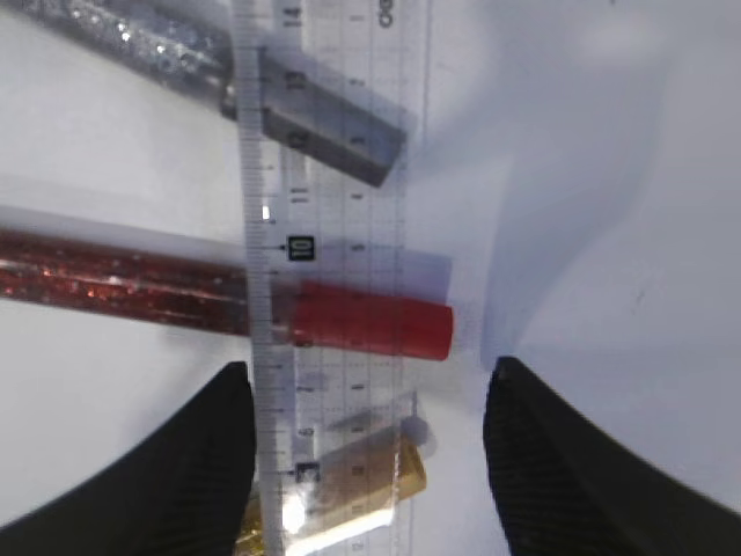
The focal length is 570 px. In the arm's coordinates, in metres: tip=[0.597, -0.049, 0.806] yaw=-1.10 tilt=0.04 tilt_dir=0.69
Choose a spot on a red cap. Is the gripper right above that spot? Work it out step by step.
Red cap: at (371, 326)
Spot straight below the gripper: (367, 375)
Offset right in the image: about 0.000 m
Offset up in the image: about 0.011 m
Image right, in the arm's axes = (cos(yaw), sin(yaw)) = (cos(-1.10), sin(-1.10)) = (0.454, -0.891)
Image up, in the arm's axes = (-sin(yaw), cos(yaw)) = (0.891, 0.454)
Move = offset right * image right + offset up * image up = 0.000 * (0.454, -0.891) + 0.011 * (0.891, 0.454) = (0.010, 0.005) m
Goal = tip + move = (0.597, -0.049) + (0.010, 0.005) = (0.607, -0.044) m
Length of the move = sqrt(0.010^2 + 0.005^2) = 0.011 m
Lined up (within 0.02 m)? 0.011 < 0.02, so yes
